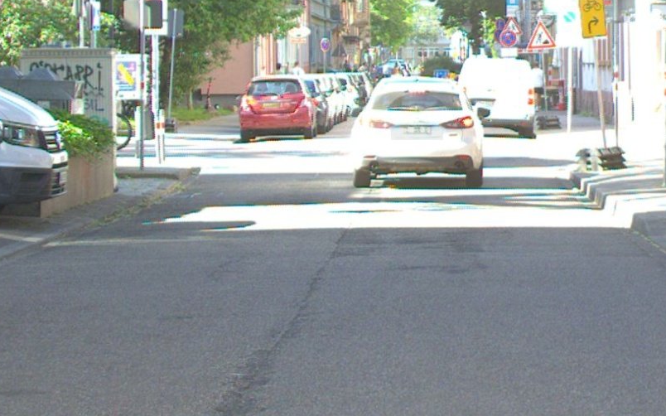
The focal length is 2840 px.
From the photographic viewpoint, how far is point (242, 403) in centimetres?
1352

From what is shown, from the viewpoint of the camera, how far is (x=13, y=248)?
88.4ft

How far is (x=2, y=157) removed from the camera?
29.0m

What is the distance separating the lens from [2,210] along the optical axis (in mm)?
27308

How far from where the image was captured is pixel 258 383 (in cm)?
1436

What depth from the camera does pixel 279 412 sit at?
13.1 metres

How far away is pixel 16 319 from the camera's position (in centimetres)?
1865

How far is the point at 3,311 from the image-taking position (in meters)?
19.2
